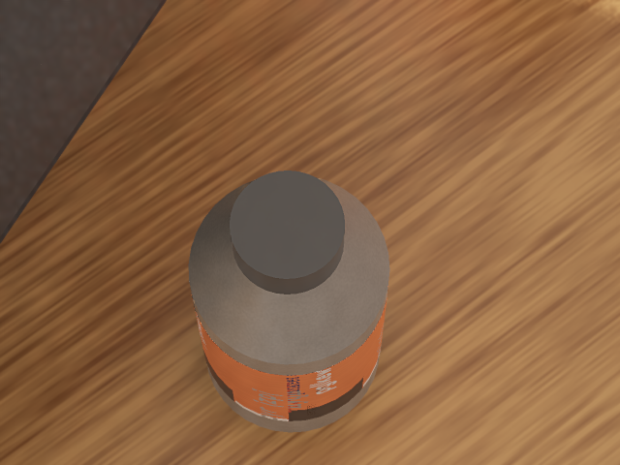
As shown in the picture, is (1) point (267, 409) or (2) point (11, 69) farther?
(1) point (267, 409)

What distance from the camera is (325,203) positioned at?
1.517ft

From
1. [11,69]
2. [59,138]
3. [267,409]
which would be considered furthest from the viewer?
[59,138]

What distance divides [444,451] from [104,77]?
0.540 ft

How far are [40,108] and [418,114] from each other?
0.14 metres

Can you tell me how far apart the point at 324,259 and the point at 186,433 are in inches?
4.86

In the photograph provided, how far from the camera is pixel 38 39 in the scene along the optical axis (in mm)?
469

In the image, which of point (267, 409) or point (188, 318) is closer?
point (267, 409)

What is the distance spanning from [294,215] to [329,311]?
0.102 feet

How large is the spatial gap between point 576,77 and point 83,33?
0.18m

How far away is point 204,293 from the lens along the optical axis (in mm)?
486

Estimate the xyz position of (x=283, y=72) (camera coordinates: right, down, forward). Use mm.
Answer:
(-9, -54, 601)

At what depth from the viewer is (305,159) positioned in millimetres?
590

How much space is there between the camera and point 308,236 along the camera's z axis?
45.9 cm

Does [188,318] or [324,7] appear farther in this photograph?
[324,7]

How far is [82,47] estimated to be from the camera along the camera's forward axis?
0.53 m

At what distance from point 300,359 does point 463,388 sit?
9.6 centimetres

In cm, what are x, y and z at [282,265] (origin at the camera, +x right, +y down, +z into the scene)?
(-0.7, 0.9, 45.6)

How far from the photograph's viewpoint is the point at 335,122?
23.40 inches

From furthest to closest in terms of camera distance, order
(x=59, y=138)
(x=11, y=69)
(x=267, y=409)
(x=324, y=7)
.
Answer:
(x=324, y=7) → (x=59, y=138) → (x=267, y=409) → (x=11, y=69)

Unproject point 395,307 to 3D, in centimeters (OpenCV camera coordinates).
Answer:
(2.8, 2.4, 57.2)

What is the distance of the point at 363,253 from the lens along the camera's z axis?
48.3cm

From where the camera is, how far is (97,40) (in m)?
0.54
